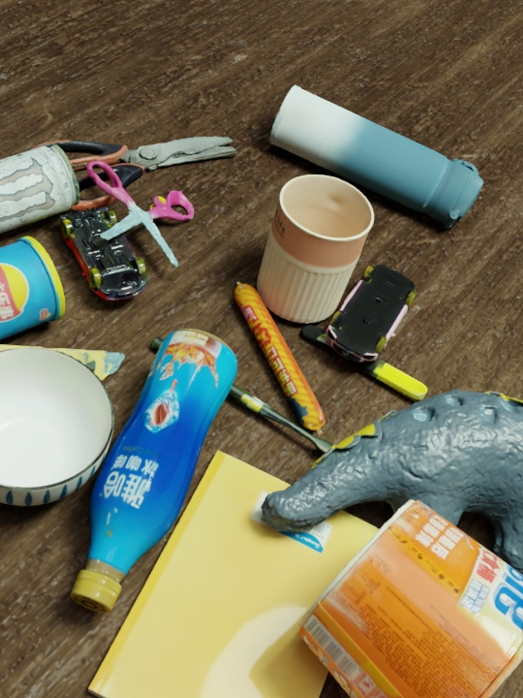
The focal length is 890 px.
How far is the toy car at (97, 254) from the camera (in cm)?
77.3
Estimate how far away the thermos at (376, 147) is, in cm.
91.4
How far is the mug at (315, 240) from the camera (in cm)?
79.1
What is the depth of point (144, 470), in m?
0.617
